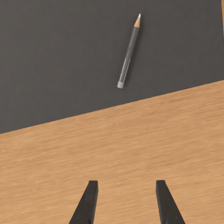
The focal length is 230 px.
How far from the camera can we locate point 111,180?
128.0cm

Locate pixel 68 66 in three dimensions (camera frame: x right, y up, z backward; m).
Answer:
(-0.069, 0.072, -0.378)

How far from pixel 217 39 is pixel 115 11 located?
0.16m

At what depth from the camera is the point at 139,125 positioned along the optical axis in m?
1.13

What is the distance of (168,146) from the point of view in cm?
117.5

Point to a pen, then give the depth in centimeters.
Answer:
(129, 53), 35.4 centimeters

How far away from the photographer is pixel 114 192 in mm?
1317

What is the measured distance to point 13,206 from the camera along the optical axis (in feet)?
4.55

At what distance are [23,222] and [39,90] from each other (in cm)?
132.2

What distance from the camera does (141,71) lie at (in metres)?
0.38

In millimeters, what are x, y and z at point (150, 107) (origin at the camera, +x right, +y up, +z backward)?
(182, 22, -1087)

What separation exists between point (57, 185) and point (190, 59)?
3.772 feet

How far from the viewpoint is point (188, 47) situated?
13.97 inches

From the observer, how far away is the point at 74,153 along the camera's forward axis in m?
1.21

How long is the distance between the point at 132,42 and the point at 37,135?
94.9cm
